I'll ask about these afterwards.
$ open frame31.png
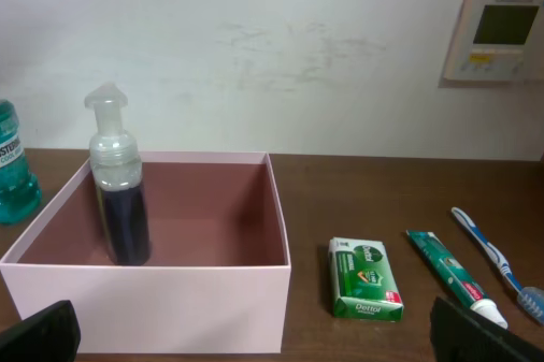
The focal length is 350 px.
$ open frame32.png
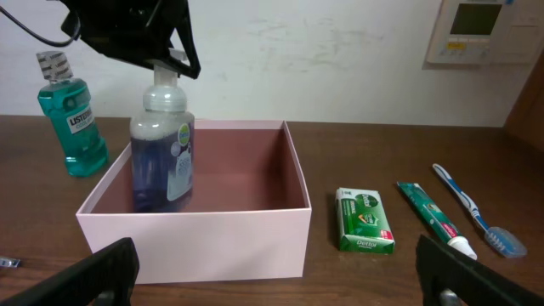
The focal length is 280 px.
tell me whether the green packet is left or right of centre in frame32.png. Right
